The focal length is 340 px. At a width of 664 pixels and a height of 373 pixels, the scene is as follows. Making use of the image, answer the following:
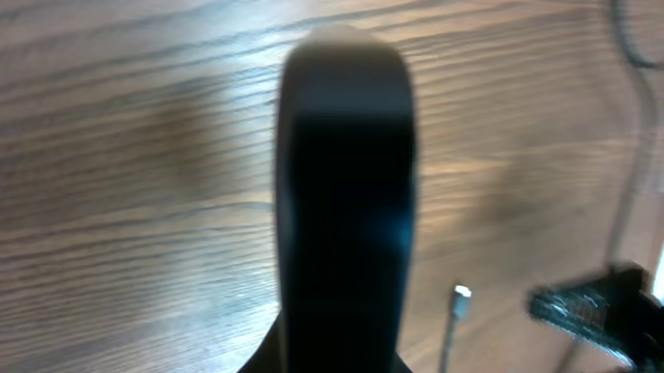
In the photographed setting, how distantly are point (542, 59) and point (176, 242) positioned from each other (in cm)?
31.7

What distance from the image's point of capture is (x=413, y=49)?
23.2 cm

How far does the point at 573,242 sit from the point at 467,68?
253 millimetres

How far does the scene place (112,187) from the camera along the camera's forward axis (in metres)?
0.178

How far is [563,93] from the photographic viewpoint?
306 millimetres

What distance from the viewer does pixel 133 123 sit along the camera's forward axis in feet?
0.574

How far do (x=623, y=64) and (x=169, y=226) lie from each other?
432mm

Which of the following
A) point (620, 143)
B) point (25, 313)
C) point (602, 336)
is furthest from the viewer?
point (620, 143)

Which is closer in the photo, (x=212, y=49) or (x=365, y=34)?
(x=212, y=49)

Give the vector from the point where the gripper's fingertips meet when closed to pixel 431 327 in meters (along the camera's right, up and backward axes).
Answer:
(0.091, -0.096, -0.213)

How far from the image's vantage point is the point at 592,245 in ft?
1.280

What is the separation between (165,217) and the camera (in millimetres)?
192

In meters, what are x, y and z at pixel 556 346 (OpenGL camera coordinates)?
(0.276, -0.197, -0.411)

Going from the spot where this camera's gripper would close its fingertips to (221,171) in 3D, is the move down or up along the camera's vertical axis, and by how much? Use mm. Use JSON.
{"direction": "up", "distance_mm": 43}

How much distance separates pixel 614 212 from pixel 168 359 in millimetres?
479

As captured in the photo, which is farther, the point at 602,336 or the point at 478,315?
the point at 478,315

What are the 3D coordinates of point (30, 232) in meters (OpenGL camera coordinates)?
(-0.152, -0.023, -0.168)

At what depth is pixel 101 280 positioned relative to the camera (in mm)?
186

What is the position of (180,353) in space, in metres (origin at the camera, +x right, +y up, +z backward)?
(-0.098, -0.108, -0.215)

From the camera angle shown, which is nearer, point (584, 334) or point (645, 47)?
point (584, 334)

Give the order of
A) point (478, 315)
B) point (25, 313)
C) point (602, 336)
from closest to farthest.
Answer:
point (25, 313)
point (602, 336)
point (478, 315)

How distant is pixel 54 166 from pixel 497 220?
0.327 metres

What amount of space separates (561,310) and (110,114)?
0.315 metres

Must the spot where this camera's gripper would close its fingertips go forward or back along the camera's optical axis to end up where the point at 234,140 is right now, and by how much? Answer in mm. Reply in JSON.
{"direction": "forward", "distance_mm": 103}

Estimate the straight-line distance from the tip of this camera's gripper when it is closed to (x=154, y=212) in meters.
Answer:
0.138

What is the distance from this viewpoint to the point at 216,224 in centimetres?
20.5

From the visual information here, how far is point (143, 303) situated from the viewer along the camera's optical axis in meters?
0.199
